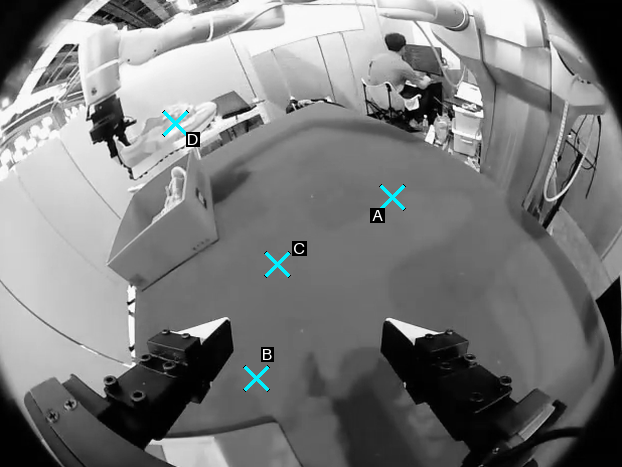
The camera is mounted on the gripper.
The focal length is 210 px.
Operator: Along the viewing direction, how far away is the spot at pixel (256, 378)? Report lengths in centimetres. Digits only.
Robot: 26
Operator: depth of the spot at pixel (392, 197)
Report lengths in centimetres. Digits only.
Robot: 42
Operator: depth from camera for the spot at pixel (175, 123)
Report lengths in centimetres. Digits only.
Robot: 38
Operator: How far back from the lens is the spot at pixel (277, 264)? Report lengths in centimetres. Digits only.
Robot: 39
